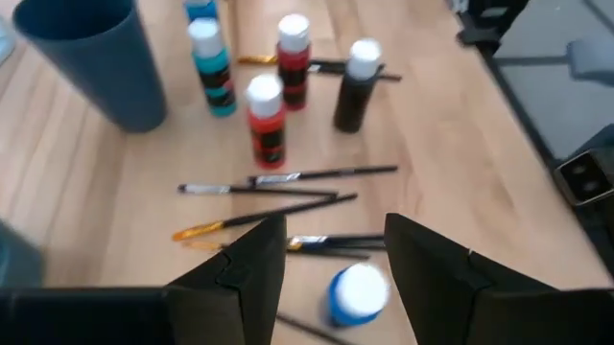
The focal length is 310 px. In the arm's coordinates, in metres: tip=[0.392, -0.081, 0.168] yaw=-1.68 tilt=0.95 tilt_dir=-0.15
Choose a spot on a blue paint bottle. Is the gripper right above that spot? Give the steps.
Blue paint bottle: at (209, 54)
Going straight down, the gripper lands at: (312, 317)
Gap right in the image ~ -0.095 m
Gap up in the image ~ 0.200 m
Image right, in the arm's axes = (cos(yaw), sin(yaw)) = (cos(-1.68), sin(-1.68)) = (-0.109, -0.994)
Image up, in the arm's axes = (-sin(yaw), cos(yaw)) = (0.994, -0.109)
Move = gap right * image right + gap up * image up = -0.095 * (-0.109, -0.994) + 0.200 * (0.994, -0.109) = (0.209, 0.073) m
New position = tip + move = (0.392, -0.081) + (0.209, 0.073) = (0.601, -0.008) m
Length of the move = sqrt(0.209**2 + 0.073**2) = 0.221 m
Lined up (within 0.02 m)? 0.221 >= 0.02, so no
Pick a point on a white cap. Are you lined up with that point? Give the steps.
White cap: at (293, 27)
Going straight down, the gripper lands at: (312, 317)
Gap right in the image ~ -0.021 m
Gap up in the image ~ 0.218 m
Image right, in the arm's axes = (cos(yaw), sin(yaw)) = (cos(-1.68), sin(-1.68)) = (-0.109, -0.994)
Image up, in the arm's axes = (-sin(yaw), cos(yaw)) = (0.994, -0.109)
Move = gap right * image right + gap up * image up = -0.021 * (-0.109, -0.994) + 0.218 * (0.994, -0.109) = (0.219, -0.003) m
New position = tip + move = (0.392, -0.081) + (0.219, -0.003) = (0.611, -0.084) m
Length of the move = sqrt(0.219**2 + (-0.003)**2) = 0.219 m
Lined up (within 0.02 m)? 0.219 >= 0.02, so no
